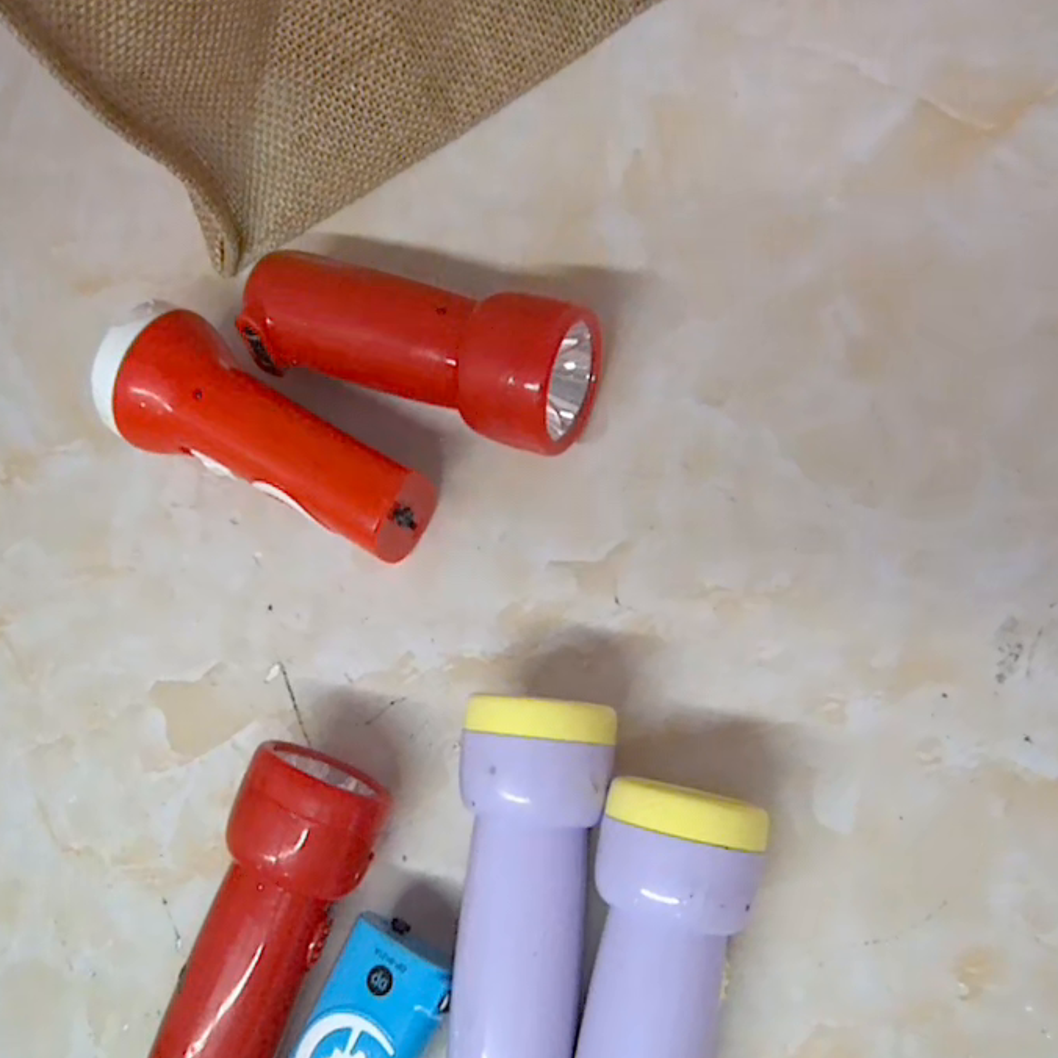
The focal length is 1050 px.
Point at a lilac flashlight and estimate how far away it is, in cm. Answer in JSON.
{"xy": [534, 762], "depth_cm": 29.4}
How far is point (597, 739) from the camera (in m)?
0.300
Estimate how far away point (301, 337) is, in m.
0.351
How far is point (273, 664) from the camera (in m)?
0.369
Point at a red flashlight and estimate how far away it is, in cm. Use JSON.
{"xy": [305, 820], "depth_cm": 31.0}
